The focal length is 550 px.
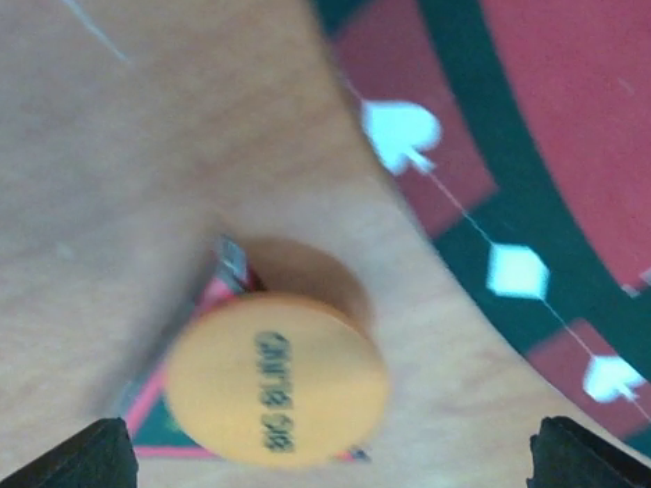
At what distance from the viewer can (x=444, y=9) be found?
92mm

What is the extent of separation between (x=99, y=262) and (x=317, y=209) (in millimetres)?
49

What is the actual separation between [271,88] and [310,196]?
0.023 metres

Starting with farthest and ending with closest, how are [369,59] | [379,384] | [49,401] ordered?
[49,401] → [379,384] → [369,59]

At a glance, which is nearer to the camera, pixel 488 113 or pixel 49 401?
pixel 488 113

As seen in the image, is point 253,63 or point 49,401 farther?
point 49,401

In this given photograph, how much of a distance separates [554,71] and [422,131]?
2.5 cm

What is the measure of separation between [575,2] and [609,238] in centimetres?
4.9

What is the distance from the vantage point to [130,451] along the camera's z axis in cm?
9.9

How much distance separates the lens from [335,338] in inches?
4.39

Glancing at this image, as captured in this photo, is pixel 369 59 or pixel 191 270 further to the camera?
pixel 191 270

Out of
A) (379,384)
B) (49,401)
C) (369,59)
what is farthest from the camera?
(49,401)

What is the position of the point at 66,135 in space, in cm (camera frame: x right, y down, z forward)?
(-5.0, -2.1, 10.4)

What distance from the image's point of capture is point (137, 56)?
0.096 meters

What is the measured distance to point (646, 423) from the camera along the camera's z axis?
14.1 cm

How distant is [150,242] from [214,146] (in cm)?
2.6

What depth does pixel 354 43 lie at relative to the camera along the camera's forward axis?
0.094m

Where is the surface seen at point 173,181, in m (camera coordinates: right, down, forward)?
(-0.030, -0.012, 0.109)

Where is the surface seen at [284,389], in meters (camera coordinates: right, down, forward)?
(-0.009, 0.032, 0.118)

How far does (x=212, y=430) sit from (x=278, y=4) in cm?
9.0

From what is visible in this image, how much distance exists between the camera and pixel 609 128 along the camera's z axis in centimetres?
10.2

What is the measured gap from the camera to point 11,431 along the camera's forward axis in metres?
0.143

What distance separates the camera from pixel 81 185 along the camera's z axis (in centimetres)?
10.9
